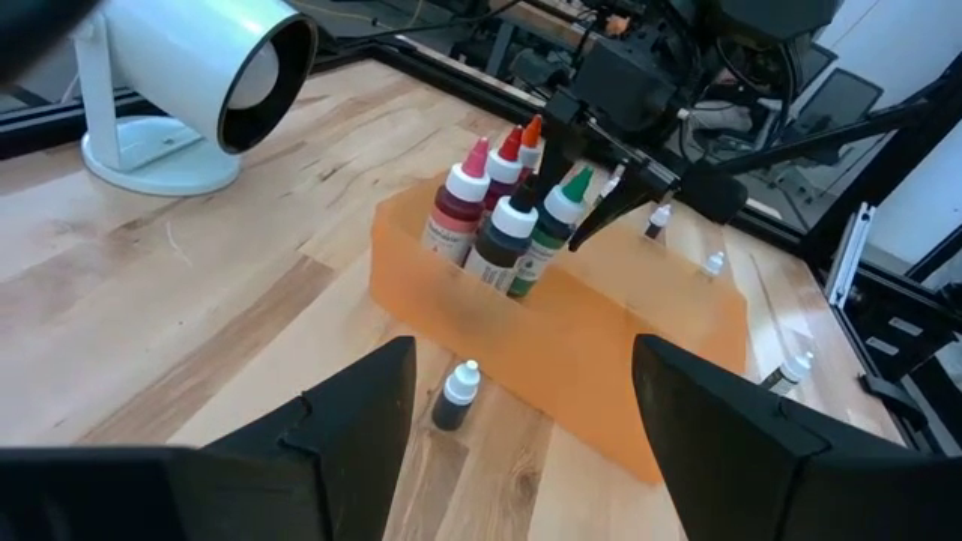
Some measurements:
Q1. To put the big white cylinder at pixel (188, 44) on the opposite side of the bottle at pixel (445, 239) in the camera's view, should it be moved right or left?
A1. right

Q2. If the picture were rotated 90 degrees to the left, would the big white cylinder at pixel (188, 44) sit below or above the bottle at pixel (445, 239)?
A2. below

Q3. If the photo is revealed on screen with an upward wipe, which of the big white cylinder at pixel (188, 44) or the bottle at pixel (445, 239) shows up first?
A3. the bottle

